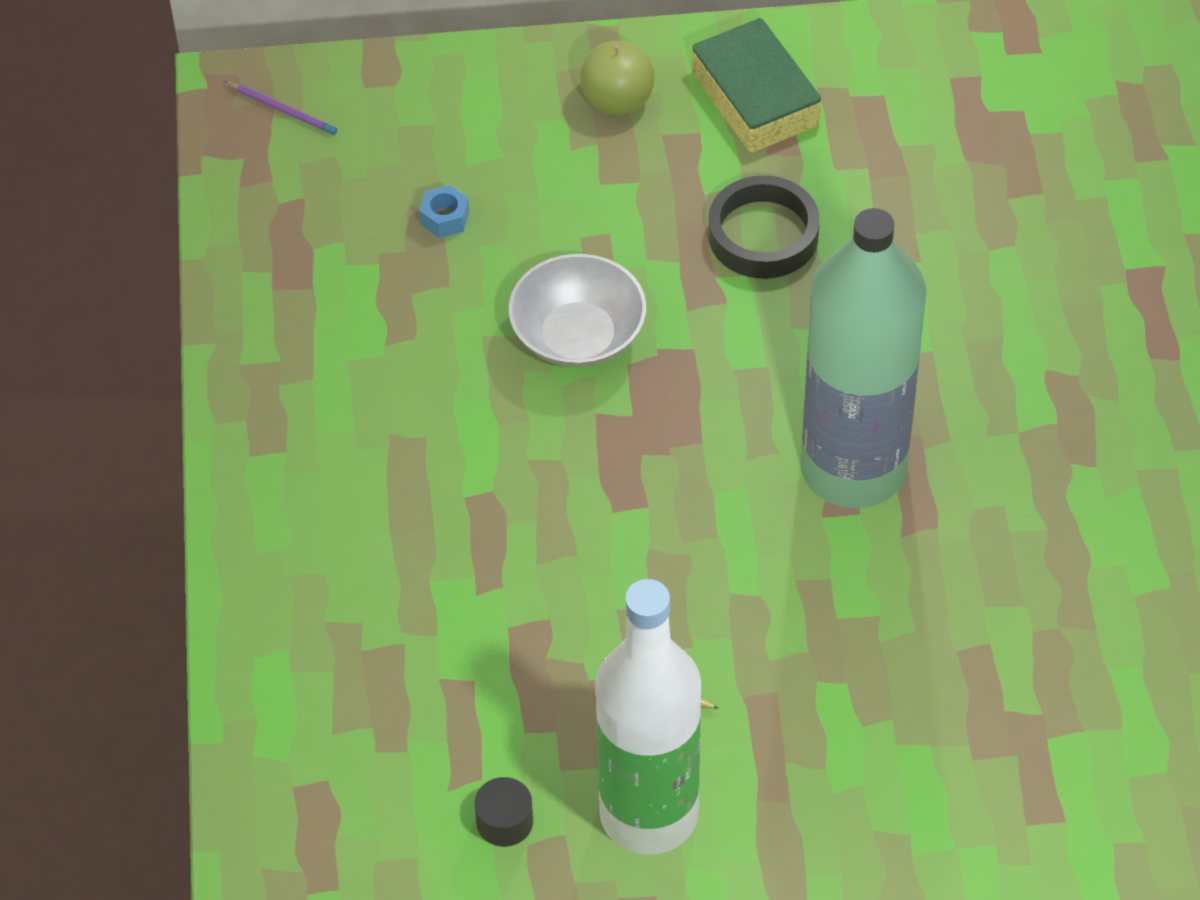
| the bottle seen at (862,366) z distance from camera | 8.1 ft |
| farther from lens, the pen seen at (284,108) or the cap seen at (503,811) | The pen |
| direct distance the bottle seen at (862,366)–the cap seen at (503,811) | 1.4 ft |
